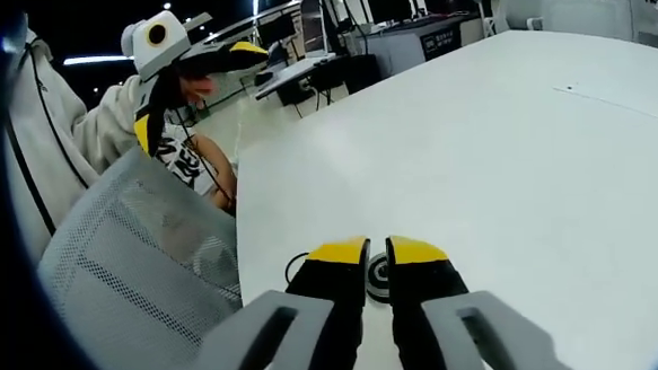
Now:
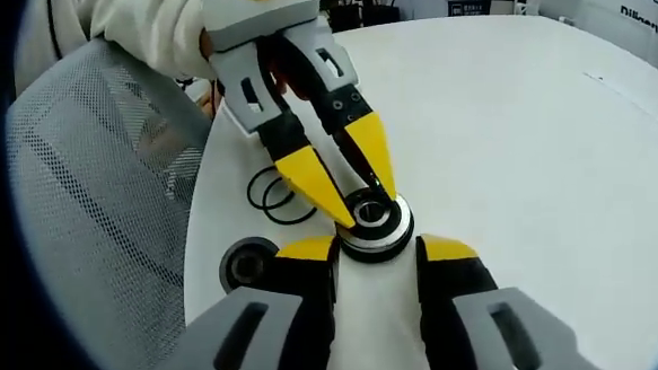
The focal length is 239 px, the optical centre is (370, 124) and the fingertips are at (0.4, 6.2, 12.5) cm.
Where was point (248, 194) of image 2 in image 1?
[286, 275]
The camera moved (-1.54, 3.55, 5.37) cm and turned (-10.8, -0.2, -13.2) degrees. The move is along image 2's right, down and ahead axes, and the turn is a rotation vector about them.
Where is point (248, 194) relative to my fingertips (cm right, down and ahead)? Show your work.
In image 1: (286, 275)
Lens distortion: too large to triangulate
Estimated depth ≈ 15.9 cm
Right of the camera ≈ -9.2 cm
Down from the camera ≈ 5.3 cm
From the fingertips = (right, down, depth) - fingertips = (-9.2, 5.3, 15.9) - (0.4, 6.2, 12.5) = (-9.6, -0.9, 3.4) cm
Between the fingers? no
